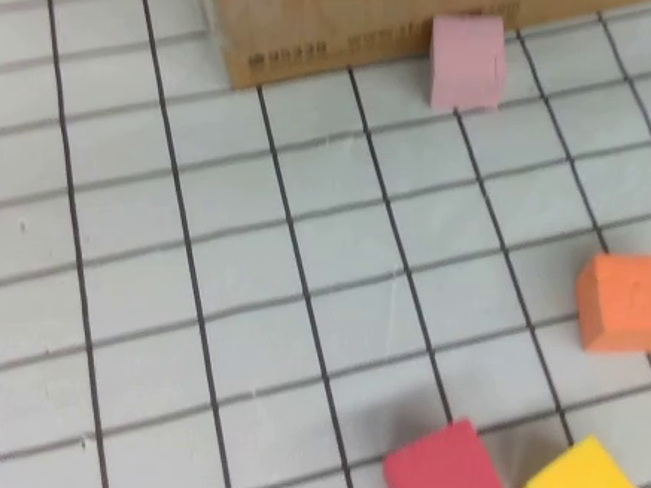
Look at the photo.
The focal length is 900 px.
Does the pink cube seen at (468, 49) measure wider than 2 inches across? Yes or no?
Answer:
No
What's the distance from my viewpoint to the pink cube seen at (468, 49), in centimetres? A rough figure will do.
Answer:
Approx. 45 centimetres
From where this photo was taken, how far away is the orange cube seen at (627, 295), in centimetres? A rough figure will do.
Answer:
Approx. 39 centimetres
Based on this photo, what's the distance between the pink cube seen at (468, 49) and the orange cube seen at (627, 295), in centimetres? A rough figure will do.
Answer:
Approx. 15 centimetres
